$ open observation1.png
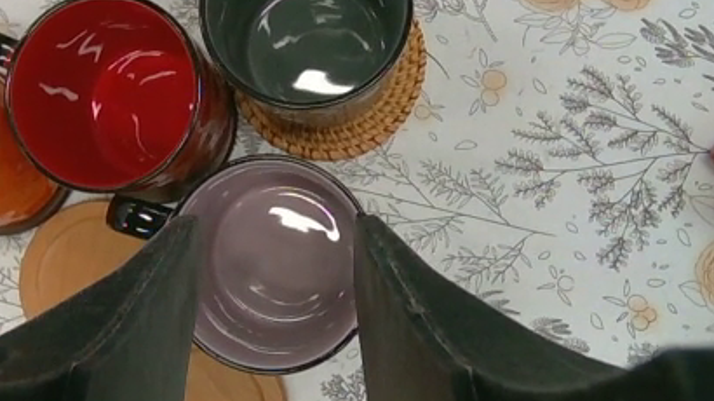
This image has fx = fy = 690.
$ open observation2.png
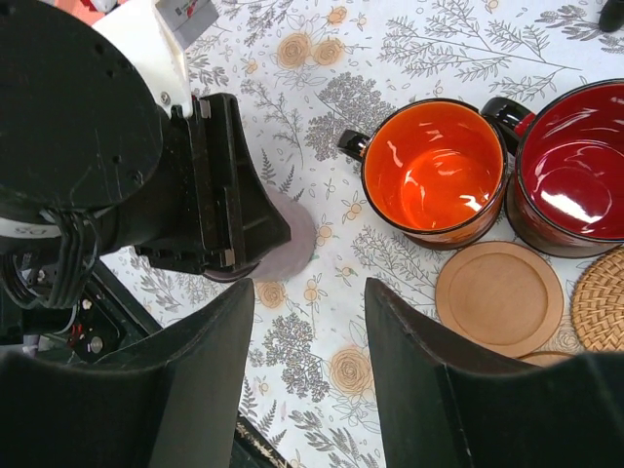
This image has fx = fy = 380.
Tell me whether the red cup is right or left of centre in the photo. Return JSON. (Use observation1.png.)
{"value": "left"}
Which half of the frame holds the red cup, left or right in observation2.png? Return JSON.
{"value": "right"}
